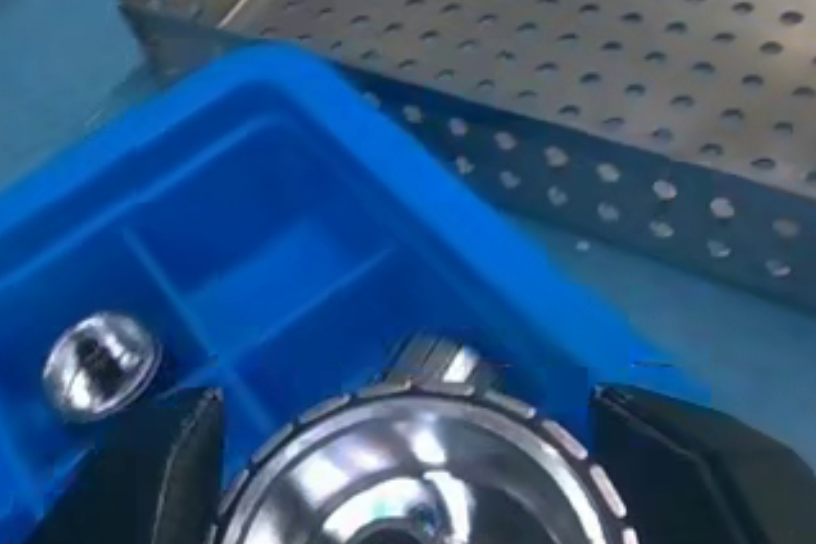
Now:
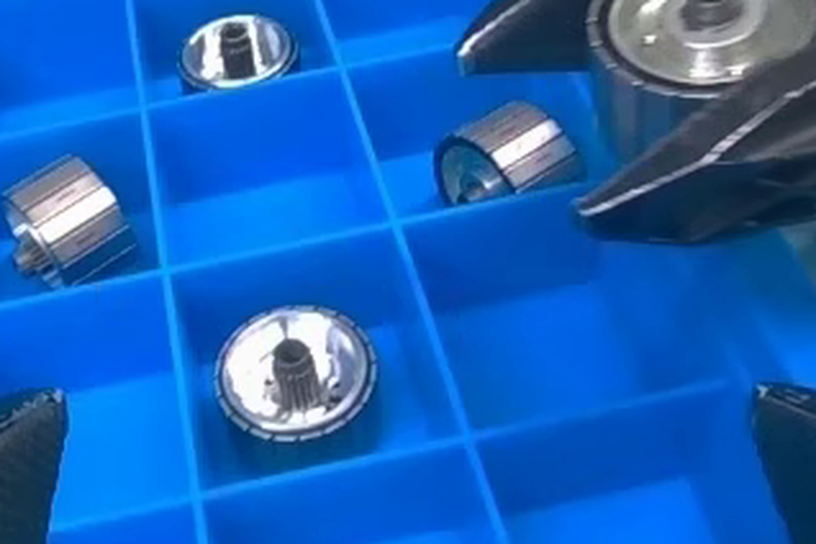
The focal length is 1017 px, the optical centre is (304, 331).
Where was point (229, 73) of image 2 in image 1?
[101, 391]
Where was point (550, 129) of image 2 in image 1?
[471, 355]
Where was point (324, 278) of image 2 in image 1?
out of view
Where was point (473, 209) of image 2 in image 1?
hidden
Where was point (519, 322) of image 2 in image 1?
out of view
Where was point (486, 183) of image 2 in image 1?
hidden
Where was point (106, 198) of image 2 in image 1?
out of view
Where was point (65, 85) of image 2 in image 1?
out of view
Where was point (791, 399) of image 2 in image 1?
on the gripper
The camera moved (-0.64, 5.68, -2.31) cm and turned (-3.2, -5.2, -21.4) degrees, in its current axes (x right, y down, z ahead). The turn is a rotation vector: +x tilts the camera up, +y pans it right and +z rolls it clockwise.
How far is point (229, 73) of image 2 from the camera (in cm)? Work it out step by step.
In image 1: (101, 391)
Lens distortion: small
With the camera's turn undone = (101, 391) rotated by (3.2, 5.2, 21.4) degrees = (196, 275)
Shift in y = 275 - 73 = 202 px
Pixels from centre = 275 - 331 = -56 px
Depth = (focal length * move down - pixels from centre * move ahead) / shift = (1017 * 5.68 - (-56) * (-2.31)) / 202 = (5776.56 - 129.36) / 202 = 5647.2 / 202 = 28.0 cm
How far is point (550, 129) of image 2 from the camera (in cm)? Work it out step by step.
In image 1: (471, 355)
Lens distortion: small
With the camera's turn undone = (471, 355) rotated by (3.2, 5.2, 21.4) degrees = (555, 377)
Shift in y = 377 - 129 = 248 px
Pixels from centre = 377 - 331 = 46 px
Depth = (focal length * move down - pixels from centre * move ahead) / shift = (1017 * 5.68 - 46 * (-2.31)) / 248 = (5776.56 - (-106.26)) / 248 = 5882.82 / 248 = 23.7 cm
